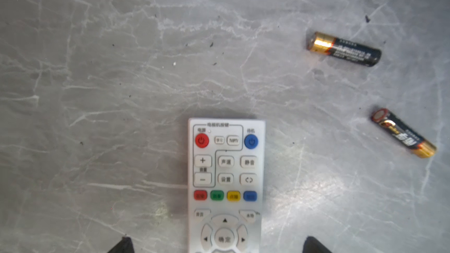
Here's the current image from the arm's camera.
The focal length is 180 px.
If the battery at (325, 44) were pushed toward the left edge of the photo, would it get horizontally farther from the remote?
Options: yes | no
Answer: no
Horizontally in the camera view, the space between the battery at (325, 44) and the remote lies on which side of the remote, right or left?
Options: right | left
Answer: right
